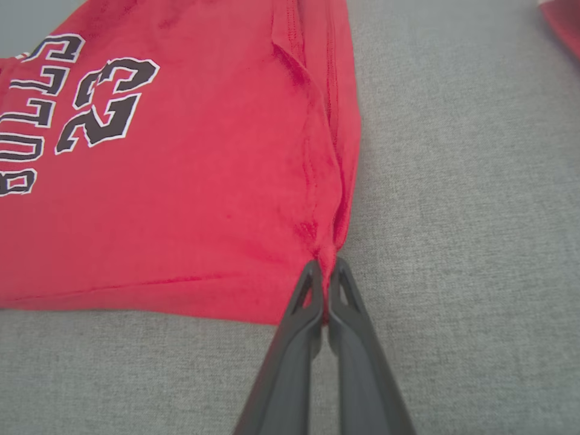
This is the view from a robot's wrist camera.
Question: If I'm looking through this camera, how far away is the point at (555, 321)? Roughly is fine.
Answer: About 10 centimeters.

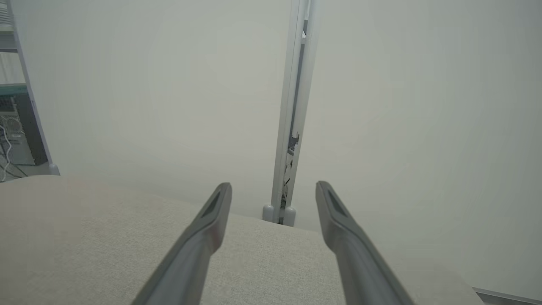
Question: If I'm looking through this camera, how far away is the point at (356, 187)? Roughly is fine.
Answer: About 62 centimeters.

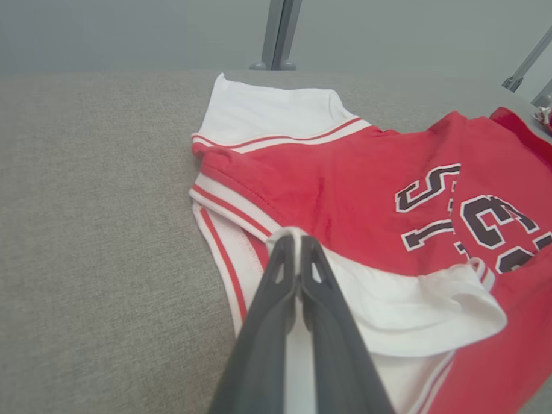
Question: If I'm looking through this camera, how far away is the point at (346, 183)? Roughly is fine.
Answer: About 20 centimeters.

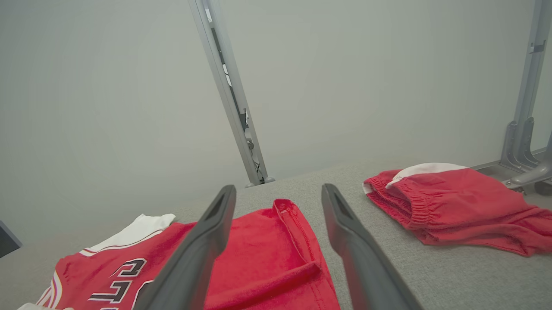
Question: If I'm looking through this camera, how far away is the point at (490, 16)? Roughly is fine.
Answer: About 58 centimeters.

